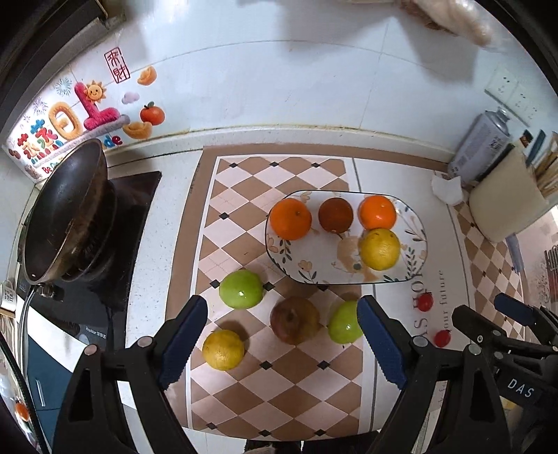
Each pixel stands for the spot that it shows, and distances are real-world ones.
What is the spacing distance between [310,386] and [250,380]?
0.09 metres

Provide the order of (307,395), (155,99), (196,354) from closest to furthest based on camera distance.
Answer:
1. (307,395)
2. (196,354)
3. (155,99)

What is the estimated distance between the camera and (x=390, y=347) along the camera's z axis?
0.07 metres

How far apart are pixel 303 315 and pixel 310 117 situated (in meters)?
0.37

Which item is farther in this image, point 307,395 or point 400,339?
point 307,395

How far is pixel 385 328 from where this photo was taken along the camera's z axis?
0.08 m

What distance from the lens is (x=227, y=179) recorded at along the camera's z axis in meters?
0.41

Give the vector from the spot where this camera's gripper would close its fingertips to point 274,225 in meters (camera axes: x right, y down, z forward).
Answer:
(-0.009, -0.053, 0.183)

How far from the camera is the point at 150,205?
38.7 cm

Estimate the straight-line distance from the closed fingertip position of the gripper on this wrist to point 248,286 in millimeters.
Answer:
153

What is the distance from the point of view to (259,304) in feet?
1.02

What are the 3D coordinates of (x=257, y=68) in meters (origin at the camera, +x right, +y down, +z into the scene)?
(-0.041, -0.293, 0.284)

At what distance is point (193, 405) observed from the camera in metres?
0.24

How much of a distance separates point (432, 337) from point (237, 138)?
553 millimetres

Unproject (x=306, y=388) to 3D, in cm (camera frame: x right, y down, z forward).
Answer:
(3.7, 22.2, 25.8)

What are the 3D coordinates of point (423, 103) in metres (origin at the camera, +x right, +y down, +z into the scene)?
(0.297, -0.281, 0.305)

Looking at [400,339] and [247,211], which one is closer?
[400,339]

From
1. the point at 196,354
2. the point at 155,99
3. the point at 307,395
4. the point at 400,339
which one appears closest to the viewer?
the point at 400,339

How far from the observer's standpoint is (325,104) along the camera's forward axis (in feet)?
1.17

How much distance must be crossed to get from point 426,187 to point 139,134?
69.2 centimetres

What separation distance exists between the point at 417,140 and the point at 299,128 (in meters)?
0.29

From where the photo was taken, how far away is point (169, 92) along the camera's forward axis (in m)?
0.31

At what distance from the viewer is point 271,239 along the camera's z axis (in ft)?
1.07

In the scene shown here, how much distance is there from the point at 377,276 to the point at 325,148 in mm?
292

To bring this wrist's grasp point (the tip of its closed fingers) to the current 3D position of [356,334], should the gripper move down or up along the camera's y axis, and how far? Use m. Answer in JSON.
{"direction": "down", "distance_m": 0.094}

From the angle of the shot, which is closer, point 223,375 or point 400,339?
point 400,339

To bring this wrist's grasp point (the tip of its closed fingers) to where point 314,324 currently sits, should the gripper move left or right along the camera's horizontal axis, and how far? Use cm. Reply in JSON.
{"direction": "right", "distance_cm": 4.3}
